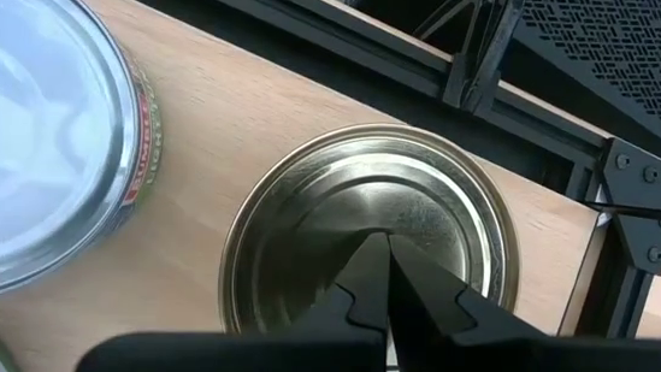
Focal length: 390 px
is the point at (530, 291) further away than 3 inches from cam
Yes.

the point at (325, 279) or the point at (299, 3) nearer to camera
The point at (325, 279).

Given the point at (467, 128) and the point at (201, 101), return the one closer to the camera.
The point at (201, 101).

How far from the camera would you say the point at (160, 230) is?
5.3 inches.

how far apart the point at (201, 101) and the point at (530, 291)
6.0 inches.

